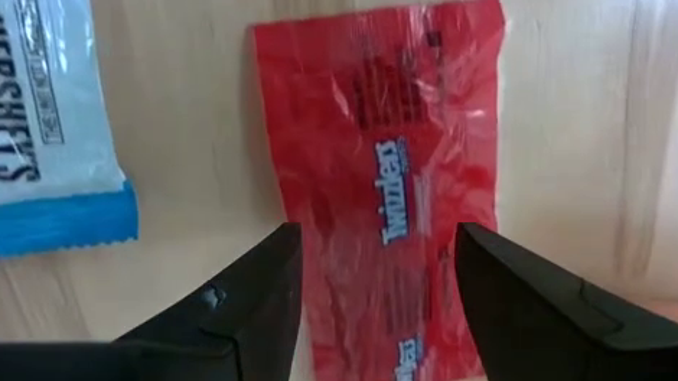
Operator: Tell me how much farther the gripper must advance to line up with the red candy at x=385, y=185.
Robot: 1.2 cm.
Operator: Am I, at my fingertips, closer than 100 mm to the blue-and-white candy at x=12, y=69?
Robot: Yes.
